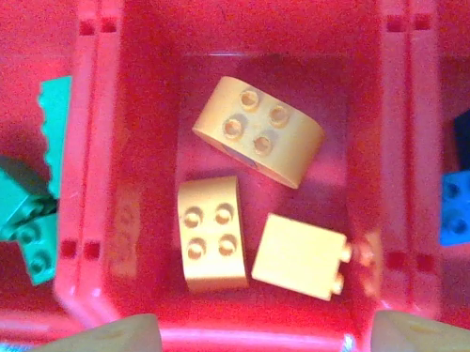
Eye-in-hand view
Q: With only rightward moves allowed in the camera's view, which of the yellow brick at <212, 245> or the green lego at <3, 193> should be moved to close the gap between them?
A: The green lego
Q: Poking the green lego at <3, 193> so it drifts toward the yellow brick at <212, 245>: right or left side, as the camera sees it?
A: Left
